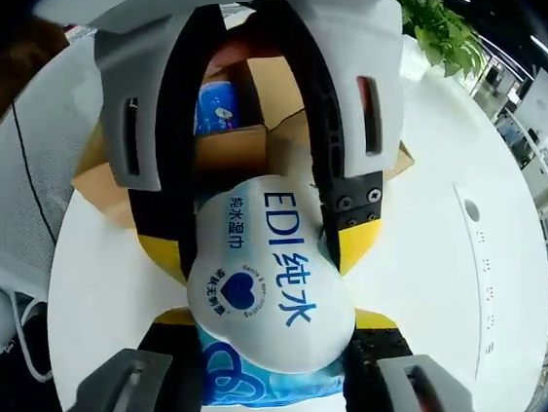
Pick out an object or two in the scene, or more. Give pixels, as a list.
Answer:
- green plant (440, 26)
- round white table (460, 284)

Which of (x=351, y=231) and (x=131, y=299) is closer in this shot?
(x=351, y=231)

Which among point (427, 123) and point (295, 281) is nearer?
point (295, 281)

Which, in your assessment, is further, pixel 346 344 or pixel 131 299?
pixel 131 299

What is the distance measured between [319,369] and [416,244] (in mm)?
174

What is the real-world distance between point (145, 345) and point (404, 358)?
0.10 meters

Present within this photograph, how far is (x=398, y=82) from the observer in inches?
1.82

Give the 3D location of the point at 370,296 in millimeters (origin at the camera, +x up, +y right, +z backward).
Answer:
(-77, 83, -152)

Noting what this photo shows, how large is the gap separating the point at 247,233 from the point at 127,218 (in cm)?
14.3

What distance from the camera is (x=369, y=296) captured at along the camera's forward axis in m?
0.15

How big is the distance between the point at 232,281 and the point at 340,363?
60mm

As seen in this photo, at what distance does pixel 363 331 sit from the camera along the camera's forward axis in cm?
7.3

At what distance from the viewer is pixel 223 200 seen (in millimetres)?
98

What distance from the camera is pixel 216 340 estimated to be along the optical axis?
0.07 m

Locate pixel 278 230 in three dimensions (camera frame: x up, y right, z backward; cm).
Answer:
(-1.1, 0.2, -9.0)

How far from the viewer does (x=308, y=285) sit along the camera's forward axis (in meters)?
0.08

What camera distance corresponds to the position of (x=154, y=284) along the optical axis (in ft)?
0.48

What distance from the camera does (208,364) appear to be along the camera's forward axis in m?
0.06
